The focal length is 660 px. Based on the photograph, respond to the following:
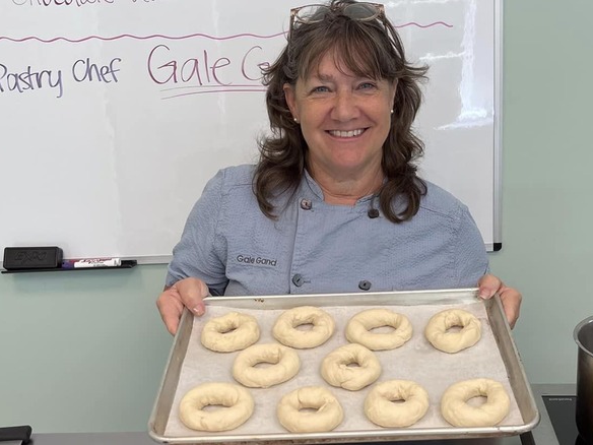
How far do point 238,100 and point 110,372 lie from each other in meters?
1.03

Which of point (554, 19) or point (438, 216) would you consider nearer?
point (438, 216)

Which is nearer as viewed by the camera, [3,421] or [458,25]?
[458,25]

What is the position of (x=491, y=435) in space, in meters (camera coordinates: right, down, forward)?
(0.31, 0.34, 1.04)

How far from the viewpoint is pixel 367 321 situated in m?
1.40

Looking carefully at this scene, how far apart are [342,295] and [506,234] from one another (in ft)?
2.83

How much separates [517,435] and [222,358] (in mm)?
588

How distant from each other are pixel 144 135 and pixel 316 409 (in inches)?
45.6

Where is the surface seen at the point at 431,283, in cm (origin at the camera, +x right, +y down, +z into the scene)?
(33, 15, 160)

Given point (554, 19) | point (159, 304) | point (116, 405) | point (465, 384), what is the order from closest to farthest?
point (465, 384) → point (159, 304) → point (554, 19) → point (116, 405)

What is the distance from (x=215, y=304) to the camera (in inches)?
58.8

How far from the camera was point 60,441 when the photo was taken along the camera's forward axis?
136 cm

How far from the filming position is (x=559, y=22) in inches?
77.0

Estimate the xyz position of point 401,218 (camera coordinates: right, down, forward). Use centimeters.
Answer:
(25, -1, 160)

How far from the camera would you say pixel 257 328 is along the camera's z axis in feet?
4.66

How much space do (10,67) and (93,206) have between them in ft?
1.58

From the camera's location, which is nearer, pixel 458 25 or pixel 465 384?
pixel 465 384

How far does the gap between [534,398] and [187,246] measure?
89cm

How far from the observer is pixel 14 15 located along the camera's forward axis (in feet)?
6.60

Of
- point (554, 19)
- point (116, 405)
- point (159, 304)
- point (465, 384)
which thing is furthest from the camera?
point (116, 405)

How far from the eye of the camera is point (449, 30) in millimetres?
1966

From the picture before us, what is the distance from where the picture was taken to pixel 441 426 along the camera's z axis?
3.73 ft

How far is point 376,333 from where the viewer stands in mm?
1385
